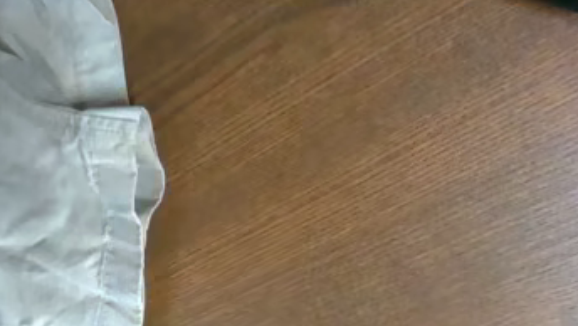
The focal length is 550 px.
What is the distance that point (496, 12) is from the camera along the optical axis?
0.857ft

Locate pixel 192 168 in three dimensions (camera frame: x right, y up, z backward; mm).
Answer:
(-52, -3, -288)

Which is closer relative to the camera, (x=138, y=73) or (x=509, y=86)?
(x=509, y=86)

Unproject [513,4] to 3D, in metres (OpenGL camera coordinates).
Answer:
(0.094, 0.068, -0.260)

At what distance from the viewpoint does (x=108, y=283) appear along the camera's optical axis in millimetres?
294

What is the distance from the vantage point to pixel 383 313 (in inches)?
11.11

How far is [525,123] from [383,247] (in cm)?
8.3

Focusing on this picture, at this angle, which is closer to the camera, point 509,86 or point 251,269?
point 509,86

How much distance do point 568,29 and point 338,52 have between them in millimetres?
95

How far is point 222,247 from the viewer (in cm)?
29.0

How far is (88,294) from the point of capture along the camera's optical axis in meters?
0.296

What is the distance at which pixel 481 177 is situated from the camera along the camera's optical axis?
0.884 ft

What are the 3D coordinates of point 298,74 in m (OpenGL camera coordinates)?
(0.003, 0.043, -0.275)

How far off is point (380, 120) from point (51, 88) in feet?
0.575

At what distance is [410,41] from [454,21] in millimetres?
20

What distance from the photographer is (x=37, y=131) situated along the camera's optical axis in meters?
0.287

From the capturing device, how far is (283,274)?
0.287 metres

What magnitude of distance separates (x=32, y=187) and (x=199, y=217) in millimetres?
97

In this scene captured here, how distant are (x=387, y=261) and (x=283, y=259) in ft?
0.169

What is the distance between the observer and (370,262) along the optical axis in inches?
11.04
